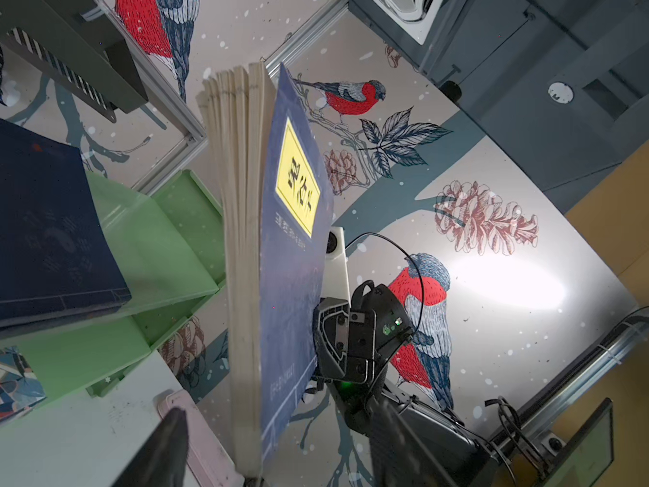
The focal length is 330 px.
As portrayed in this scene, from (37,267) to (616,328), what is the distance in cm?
106.7

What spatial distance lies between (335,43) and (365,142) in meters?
0.277

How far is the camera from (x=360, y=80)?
868mm

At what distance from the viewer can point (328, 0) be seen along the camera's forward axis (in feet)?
2.838

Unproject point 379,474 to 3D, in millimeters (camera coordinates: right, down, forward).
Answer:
(13, 54, 88)

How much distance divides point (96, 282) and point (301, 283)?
147 mm

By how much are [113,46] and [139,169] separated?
0.393 m

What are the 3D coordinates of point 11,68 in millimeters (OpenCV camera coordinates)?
(-469, -245, 418)

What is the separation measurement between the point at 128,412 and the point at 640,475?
1149 mm

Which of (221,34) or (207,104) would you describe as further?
(221,34)

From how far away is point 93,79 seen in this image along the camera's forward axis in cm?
35.4

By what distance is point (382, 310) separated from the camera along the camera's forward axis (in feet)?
1.305

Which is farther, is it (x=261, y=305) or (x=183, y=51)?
(x=183, y=51)

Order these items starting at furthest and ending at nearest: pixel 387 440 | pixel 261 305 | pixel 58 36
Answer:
pixel 58 36 > pixel 261 305 > pixel 387 440

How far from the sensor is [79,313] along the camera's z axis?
0.187 meters

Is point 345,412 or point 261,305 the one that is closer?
point 261,305

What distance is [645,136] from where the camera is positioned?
1.952 metres

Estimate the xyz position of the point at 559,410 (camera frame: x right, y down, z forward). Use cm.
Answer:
(50.5, 34.2, 82.3)

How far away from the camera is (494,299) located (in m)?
0.842

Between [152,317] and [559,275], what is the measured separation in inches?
34.98

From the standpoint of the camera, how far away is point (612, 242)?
1213 mm

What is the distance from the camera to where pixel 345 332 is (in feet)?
1.018

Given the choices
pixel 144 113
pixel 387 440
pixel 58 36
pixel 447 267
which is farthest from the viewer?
pixel 447 267
